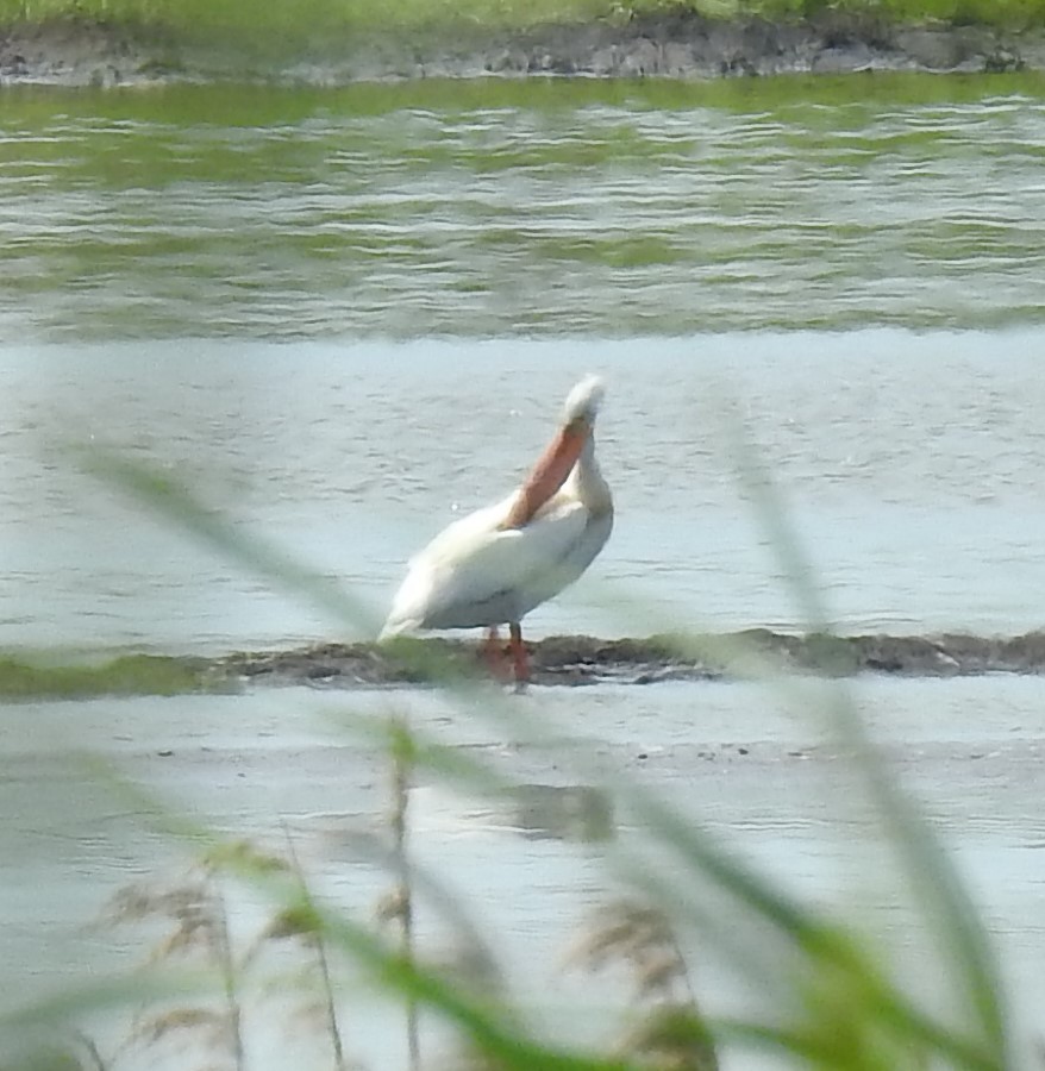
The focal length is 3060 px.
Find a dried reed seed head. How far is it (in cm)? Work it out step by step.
Position in the image: (626, 938)
Edge pixels: (576, 943), (674, 935)
Size in the image = √((674 - 576)² + (943 - 935)²) = 98 px
True size ≈ 11.2 cm
Distance from the camera = focal length × true size / size in the image = 3060 × 11.2 / 98 = 349.7 cm
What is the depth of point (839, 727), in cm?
326.5
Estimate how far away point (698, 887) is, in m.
3.254
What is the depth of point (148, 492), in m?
3.179
